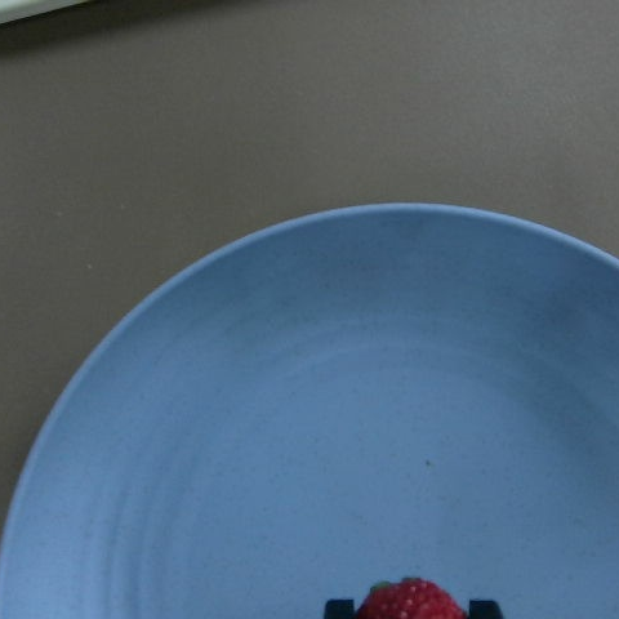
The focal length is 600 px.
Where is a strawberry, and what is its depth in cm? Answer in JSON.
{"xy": [414, 599], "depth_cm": 12.7}
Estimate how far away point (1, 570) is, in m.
0.170
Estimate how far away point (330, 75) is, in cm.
21.6
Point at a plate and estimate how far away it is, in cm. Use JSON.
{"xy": [445, 393], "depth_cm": 19.2}
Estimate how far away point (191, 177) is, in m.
0.216
